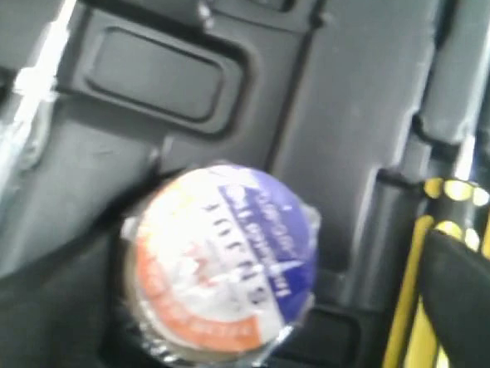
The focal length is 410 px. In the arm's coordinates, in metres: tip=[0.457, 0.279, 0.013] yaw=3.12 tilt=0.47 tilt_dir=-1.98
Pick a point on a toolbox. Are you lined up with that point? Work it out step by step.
Toolbox: at (325, 79)
Spot straight below the gripper: (270, 268)
Offset right in the picture ≈ 0.020 m
Offset up in the picture ≈ 0.059 m
Picture right, in the arm's axes = (cos(yaw), sin(yaw)) = (cos(3.12), sin(3.12)) = (-1.000, 0.022)
Picture up, in the arm's axes = (-sin(yaw), cos(yaw)) = (-0.022, -1.000)
Move = offset right × picture right + offset up × picture up = 0.020 × (-1.000, 0.022) + 0.059 × (-0.022, -1.000) = (-0.021, -0.059) m
Goal = tip + move = (0.457, 0.279) + (-0.021, -0.059) = (0.436, 0.220) m
Distance to move = √((-0.021)² + (-0.059)²) = 0.063 m
Lined up (within 0.02 m)? 0.063 ≥ 0.02, so no
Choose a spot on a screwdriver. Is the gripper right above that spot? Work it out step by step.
Screwdriver: at (31, 93)
Spot straight below the gripper: (270, 268)
Offset right in the picture ≈ -0.069 m
Offset up in the picture ≈ 0.050 m
Picture right, in the arm's axes = (cos(yaw), sin(yaw)) = (cos(3.12), sin(3.12)) = (-1.000, 0.022)
Picture up, in the arm's axes = (-sin(yaw), cos(yaw)) = (-0.022, -1.000)
Move = offset right × picture right + offset up × picture up = -0.069 × (-1.000, 0.022) + 0.050 × (-0.022, -1.000) = (0.068, -0.052) m
Goal = tip + move = (0.457, 0.279) + (0.068, -0.052) = (0.525, 0.227) m
Distance to move = √(0.068² + (-0.052)²) = 0.086 m
Lined up (within 0.02 m)? 0.086 ≥ 0.02, so no
